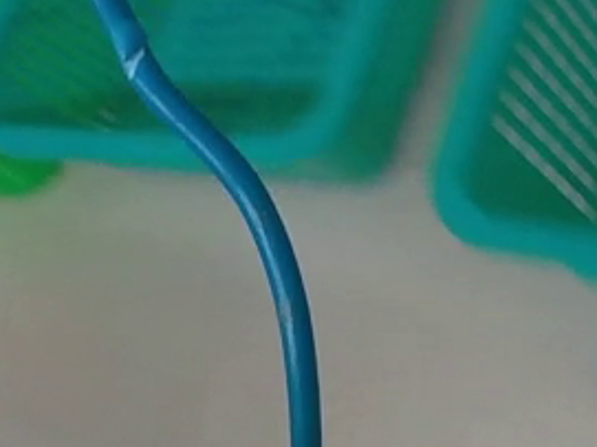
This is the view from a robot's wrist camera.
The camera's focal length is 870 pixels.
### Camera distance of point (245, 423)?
0.428 metres

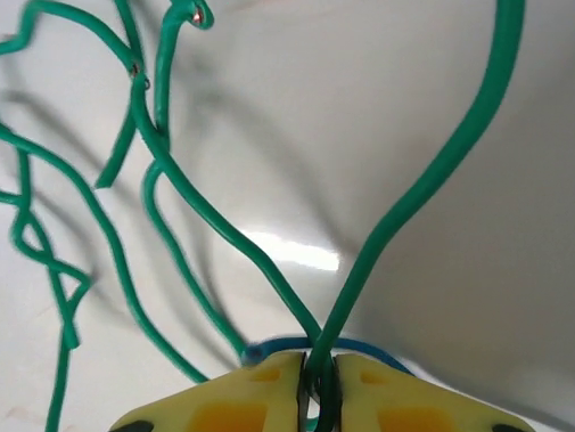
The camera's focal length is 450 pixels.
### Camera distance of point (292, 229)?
0.100 metres

